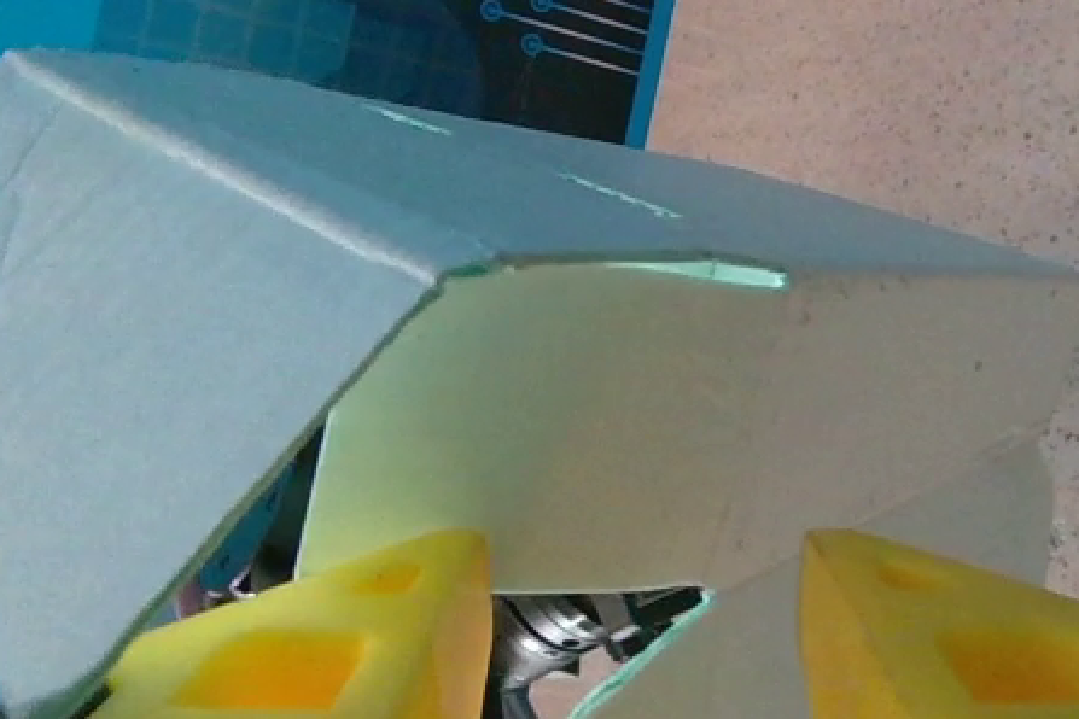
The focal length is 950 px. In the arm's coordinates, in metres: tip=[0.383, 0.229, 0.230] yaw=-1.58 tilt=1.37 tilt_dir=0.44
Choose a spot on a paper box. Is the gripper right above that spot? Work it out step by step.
Paper box: pixel (643, 367)
Spot straight below the gripper: (642, 577)
Error right in the picture: about 0.008 m
Error up in the picture: about 0.018 m
Picture right, in the arm's axes = (cos(yaw), sin(yaw)) = (cos(-1.58), sin(-1.58)) = (-0.009, -1.000)
Picture up, in the arm's axes = (-sin(yaw), cos(yaw)) = (1.000, -0.009)
Move = error right * picture right + error up * picture up = 0.008 * (-0.009, -1.000) + 0.018 * (1.000, -0.009) = (0.018, -0.008) m
New position = tip + move = (0.383, 0.229) + (0.018, -0.008) = (0.401, 0.221) m
Distance to move = sqrt(0.018^2 + (-0.008)^2) = 0.01970 m
Lined up (within 0.02 m)? 0.01970 < 0.02, so yes
